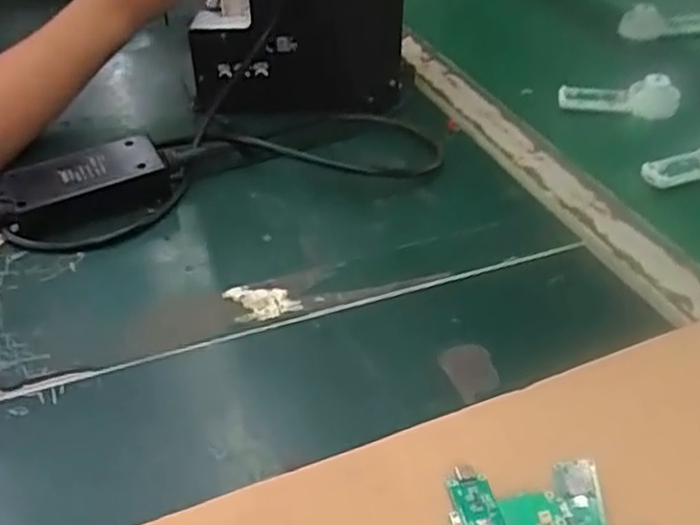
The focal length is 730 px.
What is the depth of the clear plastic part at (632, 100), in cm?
63.4
